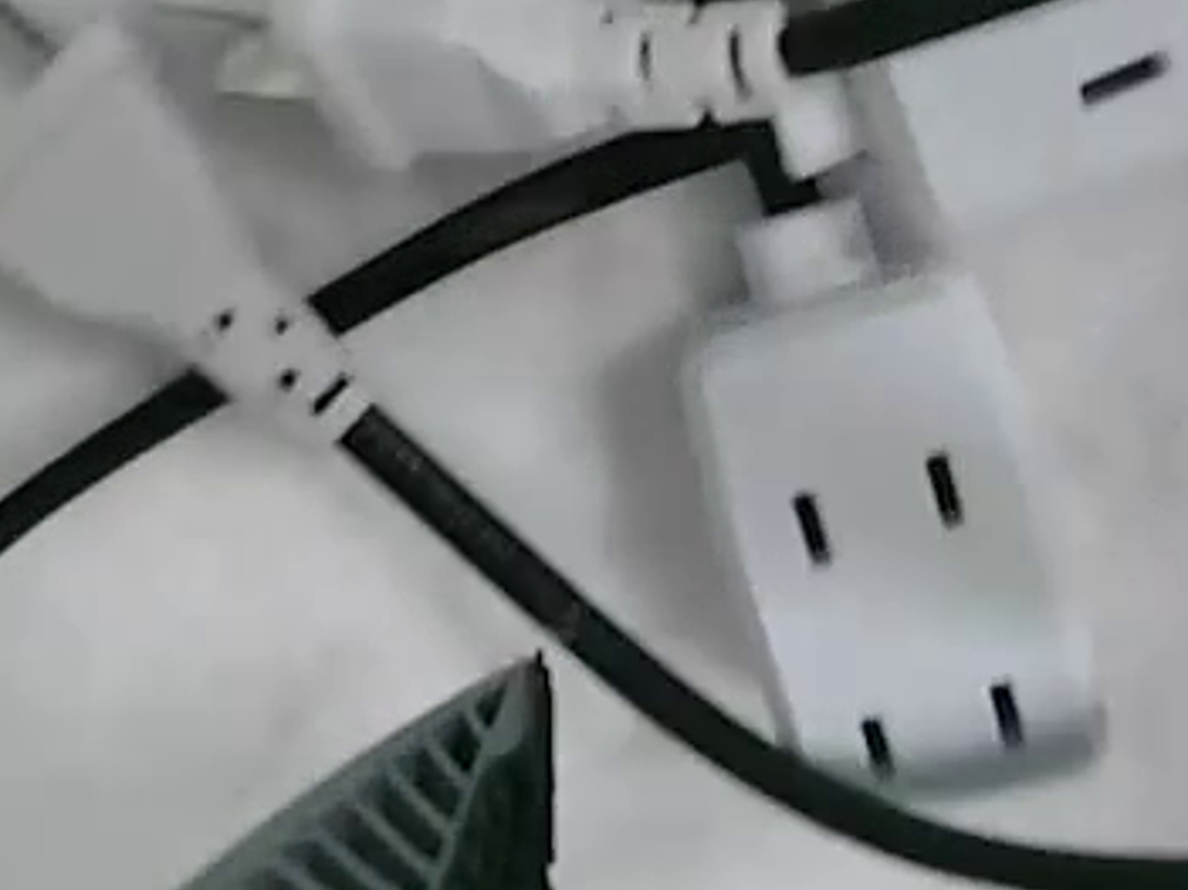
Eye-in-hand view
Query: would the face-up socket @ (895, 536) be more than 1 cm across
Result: Yep
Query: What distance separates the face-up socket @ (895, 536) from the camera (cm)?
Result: Around 12.6 cm
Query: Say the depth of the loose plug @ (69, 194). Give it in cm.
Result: Around 11.8 cm
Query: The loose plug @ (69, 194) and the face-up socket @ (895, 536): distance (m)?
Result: Around 0.071 m
